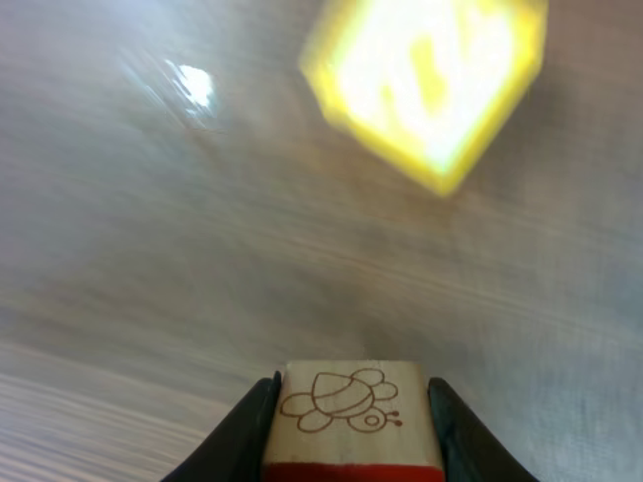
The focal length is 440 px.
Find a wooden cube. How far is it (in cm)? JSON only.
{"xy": [351, 430], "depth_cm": 7.4}
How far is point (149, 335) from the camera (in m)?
0.14
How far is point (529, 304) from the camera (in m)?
0.12
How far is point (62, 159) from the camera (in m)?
0.13
